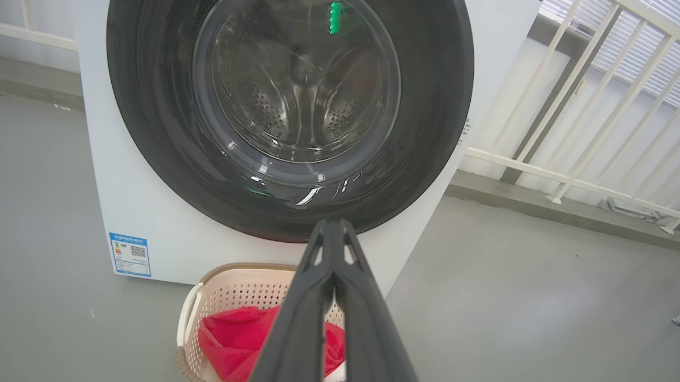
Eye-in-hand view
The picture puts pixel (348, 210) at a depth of 19.2 inches.
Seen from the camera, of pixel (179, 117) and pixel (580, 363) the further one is pixel (580, 363).
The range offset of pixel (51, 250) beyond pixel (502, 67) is 7.2 inches.
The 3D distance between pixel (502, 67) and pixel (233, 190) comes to 18.2 inches.
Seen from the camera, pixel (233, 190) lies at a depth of 18.2 inches.
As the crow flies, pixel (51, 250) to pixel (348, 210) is 27.0 inches.
